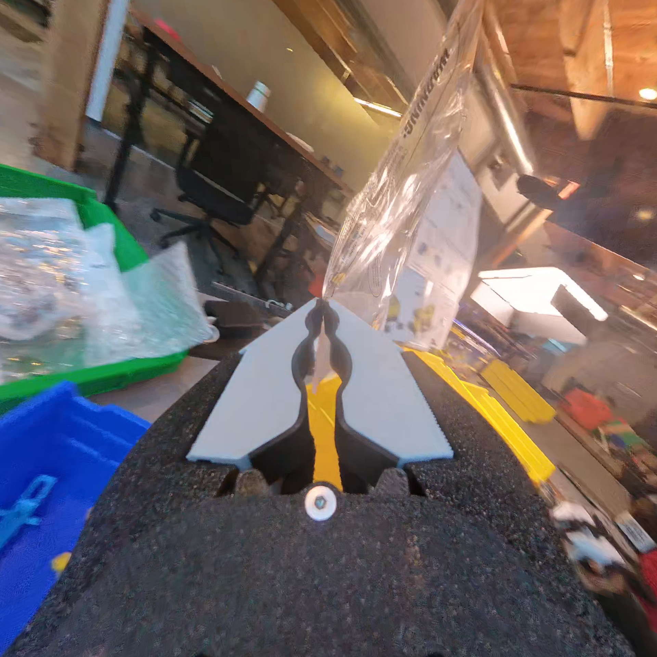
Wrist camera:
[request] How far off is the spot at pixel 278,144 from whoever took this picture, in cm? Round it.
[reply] 153cm
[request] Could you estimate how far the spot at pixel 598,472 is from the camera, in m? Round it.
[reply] 1.33m
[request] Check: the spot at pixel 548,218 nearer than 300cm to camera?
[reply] No
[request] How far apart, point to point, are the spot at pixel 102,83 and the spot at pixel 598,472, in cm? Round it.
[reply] 447cm
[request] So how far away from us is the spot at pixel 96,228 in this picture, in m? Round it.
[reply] 0.38m
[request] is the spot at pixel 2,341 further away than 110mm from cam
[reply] Yes
